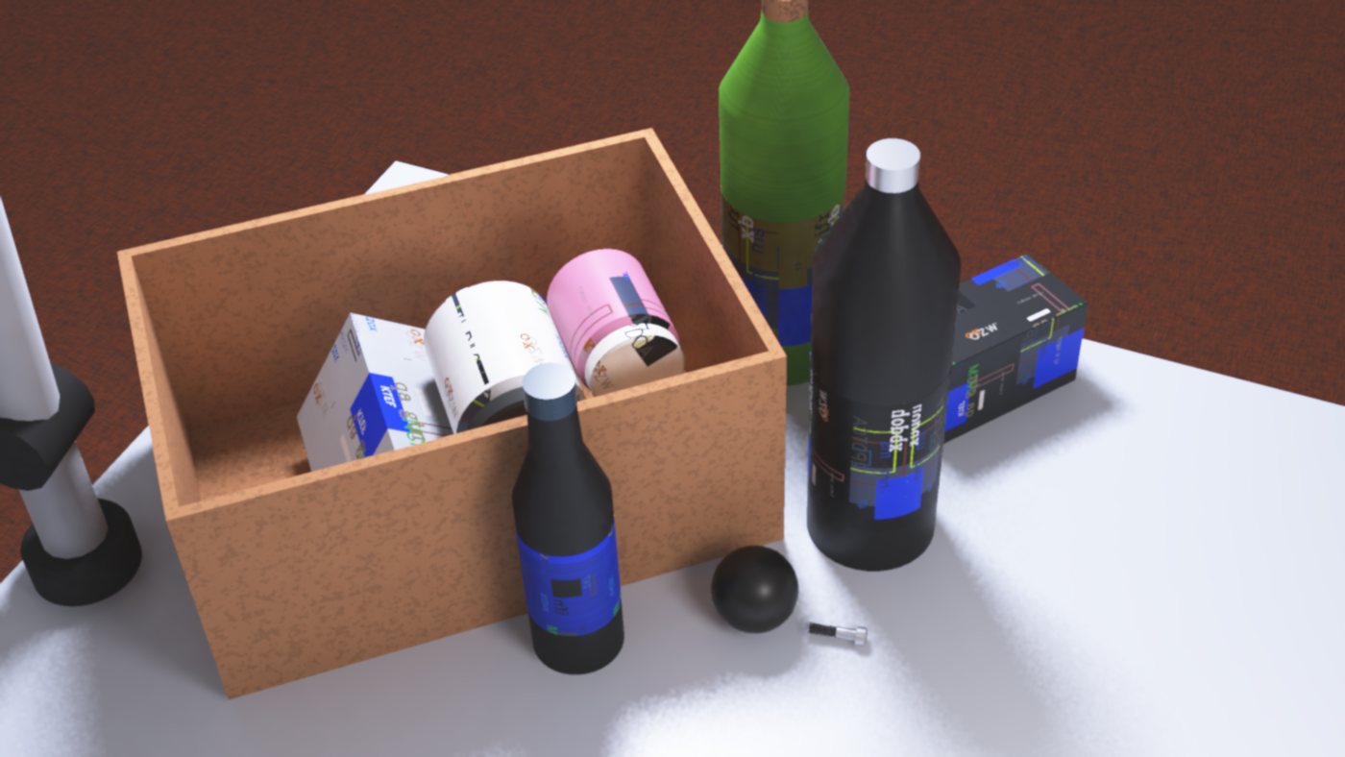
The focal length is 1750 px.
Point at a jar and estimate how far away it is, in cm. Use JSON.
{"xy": [613, 323], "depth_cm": 110.5}
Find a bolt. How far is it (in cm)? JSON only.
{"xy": [841, 632], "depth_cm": 112.4}
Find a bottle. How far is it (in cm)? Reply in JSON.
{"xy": [566, 532], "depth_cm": 102.5}
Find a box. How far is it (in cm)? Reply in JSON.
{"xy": [1011, 342], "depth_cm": 122.3}
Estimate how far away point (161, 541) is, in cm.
121.4
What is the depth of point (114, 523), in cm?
118.1
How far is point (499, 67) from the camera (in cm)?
286.6
